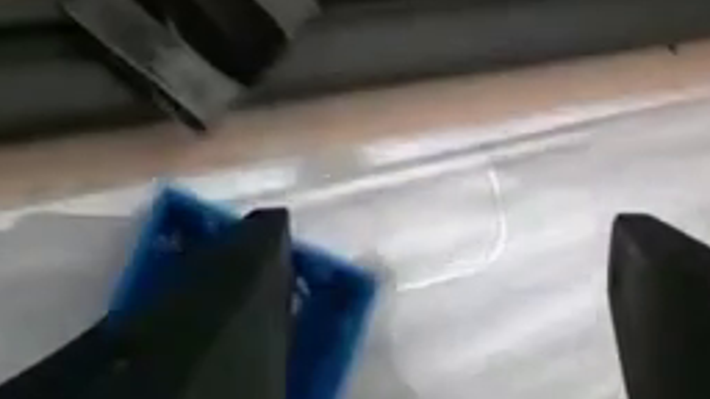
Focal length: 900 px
Between the blue block near column 325, row 342 and pixel column 661, row 76, which is at greater depth? Pixel column 661, row 76
Tell me how far into the scene the dark frame rail near column 317, row 56 sits, measured from the camera. Give it in centimetres. 13.4 cm
Which is nearer to us in this shot, pixel column 630, row 81 or pixel column 26, row 211? Pixel column 26, row 211
Please report the distance between the lens and pixel column 575, row 112. Give it in centimetres. 16.3 cm
What is the depth value of pixel column 189, row 187? Give it in centimetres. 14.1 cm
How far away from the viewer does pixel column 689, row 278 sit? Give it in centimetres. 9.0 cm
